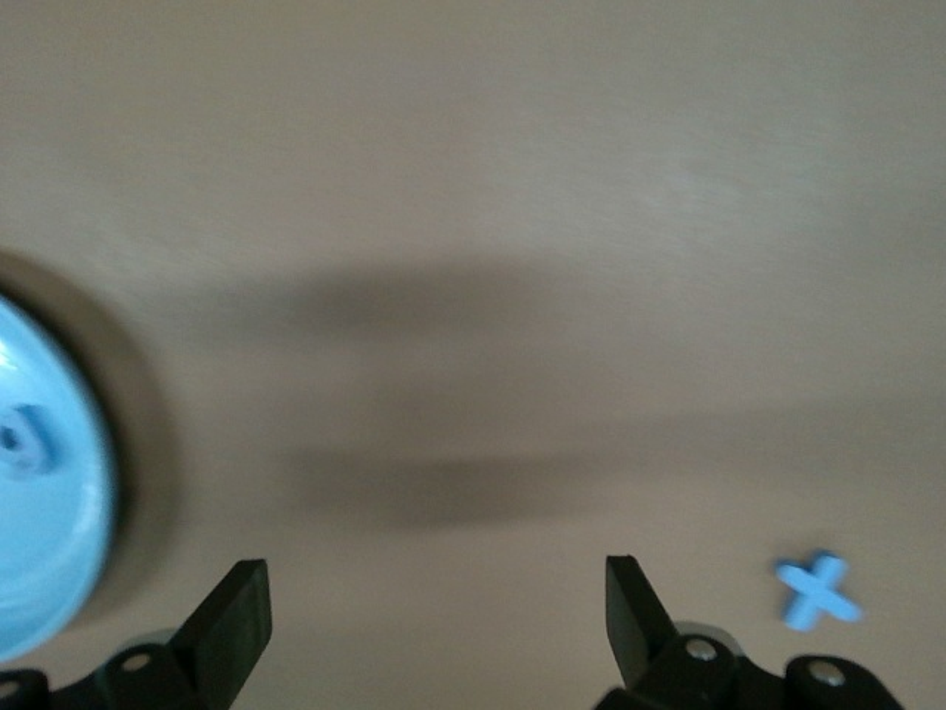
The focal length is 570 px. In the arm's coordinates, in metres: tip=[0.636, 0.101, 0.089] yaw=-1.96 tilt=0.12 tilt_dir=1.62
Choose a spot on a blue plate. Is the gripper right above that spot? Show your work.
Blue plate: pixel (56, 459)
Where the gripper would land: (473, 456)
Gap right in the picture ≈ -0.195 m
Gap up in the picture ≈ -0.003 m
Picture right, in the arm's axes = (cos(yaw), sin(yaw)) = (cos(-1.96), sin(-1.96)) = (-0.379, -0.925)
Picture up, in the arm's axes = (-sin(yaw), cos(yaw)) = (0.925, -0.379)
Move = gap right × picture right + gap up × picture up = -0.195 × (-0.379, -0.925) + (-0.003) × (0.925, -0.379) = (0.071, 0.182) m
New position = tip + move = (0.636, 0.101) + (0.071, 0.182) = (0.707, 0.283) m
Distance to move = √(0.071² + 0.182²) = 0.195 m
Lined up (within 0.02 m)? 0.195 ≥ 0.02, so no
